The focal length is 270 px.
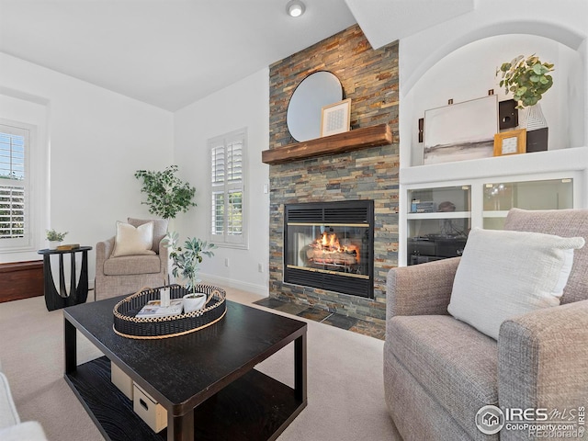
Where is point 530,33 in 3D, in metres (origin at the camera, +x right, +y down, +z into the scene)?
(1.70, -1.35, 1.97)

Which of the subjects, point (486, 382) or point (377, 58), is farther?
point (377, 58)

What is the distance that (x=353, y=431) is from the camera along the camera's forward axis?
119cm

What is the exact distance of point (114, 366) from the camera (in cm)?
136

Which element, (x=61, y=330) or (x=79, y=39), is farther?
(x=79, y=39)

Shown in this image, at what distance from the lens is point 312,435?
1167 millimetres

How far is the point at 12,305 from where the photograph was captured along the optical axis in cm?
295

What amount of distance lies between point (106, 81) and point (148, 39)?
1320mm

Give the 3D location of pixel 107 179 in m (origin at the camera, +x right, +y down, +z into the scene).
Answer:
(-2.70, -0.59, 3.97)

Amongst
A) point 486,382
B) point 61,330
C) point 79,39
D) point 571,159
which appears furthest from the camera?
point 79,39

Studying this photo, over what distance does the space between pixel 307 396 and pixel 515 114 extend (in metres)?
2.48

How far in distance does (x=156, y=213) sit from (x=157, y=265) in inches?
64.2

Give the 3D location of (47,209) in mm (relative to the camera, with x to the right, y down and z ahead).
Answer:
(-3185, -148, 3533)

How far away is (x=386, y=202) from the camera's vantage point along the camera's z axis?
8.05ft

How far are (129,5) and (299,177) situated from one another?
2195 millimetres

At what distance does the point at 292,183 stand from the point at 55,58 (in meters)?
3.17

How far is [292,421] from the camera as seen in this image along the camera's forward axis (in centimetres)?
123

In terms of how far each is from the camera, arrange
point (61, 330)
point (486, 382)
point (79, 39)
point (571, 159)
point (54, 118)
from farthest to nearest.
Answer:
point (54, 118) > point (79, 39) > point (61, 330) > point (571, 159) > point (486, 382)

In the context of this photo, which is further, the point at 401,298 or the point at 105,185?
the point at 105,185

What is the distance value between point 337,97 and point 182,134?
9.69 feet

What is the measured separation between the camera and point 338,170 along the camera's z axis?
9.00 ft

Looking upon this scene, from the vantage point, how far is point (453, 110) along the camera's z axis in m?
2.35

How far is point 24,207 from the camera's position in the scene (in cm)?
353
